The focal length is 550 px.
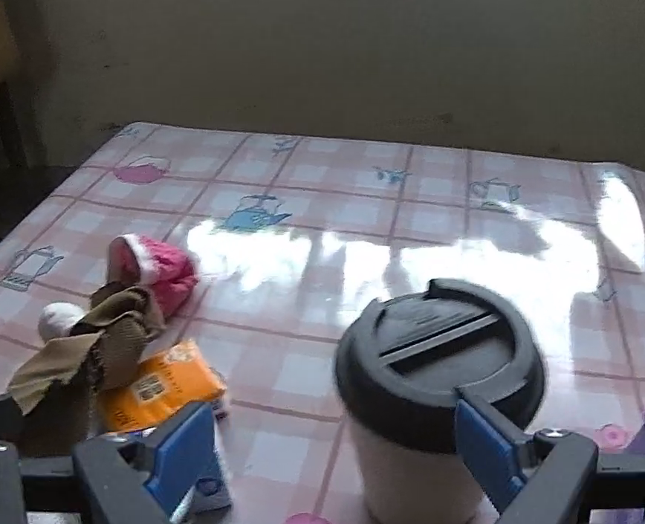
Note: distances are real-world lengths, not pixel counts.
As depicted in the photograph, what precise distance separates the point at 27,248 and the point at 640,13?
1.147 m

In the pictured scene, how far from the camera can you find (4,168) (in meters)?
1.297

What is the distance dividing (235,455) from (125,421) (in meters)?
0.065

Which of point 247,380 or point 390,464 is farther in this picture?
point 247,380

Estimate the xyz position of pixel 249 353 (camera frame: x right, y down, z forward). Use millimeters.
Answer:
(-49, 61, 363)

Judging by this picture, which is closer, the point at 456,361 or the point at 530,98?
the point at 456,361

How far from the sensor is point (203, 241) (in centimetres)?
46.7

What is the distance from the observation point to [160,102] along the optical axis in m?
1.205

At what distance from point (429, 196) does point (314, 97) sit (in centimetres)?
71.5

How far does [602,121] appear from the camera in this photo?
1.078 metres

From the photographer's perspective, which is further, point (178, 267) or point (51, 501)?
point (178, 267)

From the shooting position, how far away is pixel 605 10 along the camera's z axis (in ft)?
3.066

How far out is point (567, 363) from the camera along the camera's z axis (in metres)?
0.342

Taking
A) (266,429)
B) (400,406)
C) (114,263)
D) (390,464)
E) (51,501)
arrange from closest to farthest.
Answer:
(51,501)
(400,406)
(390,464)
(266,429)
(114,263)

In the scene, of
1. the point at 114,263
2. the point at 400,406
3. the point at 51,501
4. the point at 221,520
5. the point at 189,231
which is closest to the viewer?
the point at 51,501

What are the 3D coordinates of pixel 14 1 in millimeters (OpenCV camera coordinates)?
(-745, -632, 1078)

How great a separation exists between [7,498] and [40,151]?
1.476 meters

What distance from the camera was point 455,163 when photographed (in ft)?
1.853

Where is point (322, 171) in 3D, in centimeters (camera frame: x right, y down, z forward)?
(-0.1, -9.2, 55.9)

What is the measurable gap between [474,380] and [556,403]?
0.522 feet

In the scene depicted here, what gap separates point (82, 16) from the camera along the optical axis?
1.096 m

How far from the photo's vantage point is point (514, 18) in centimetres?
98.8

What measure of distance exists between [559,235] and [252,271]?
268mm
